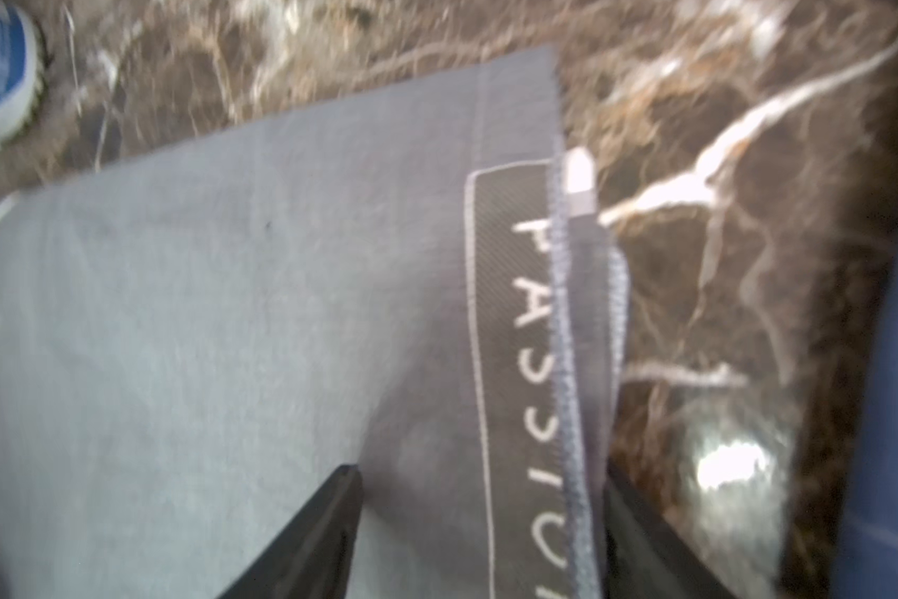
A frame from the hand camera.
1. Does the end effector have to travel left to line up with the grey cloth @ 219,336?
Yes.
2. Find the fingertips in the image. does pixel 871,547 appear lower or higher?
In the image, pixel 871,547 appears lower than the fingertips.
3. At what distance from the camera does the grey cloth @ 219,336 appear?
It's about 11.8 cm away.
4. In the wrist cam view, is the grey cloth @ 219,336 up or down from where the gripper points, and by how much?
Move 2.0 cm up.
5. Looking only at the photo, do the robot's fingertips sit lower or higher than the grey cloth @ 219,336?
The robot's fingertips are lower in the photo.
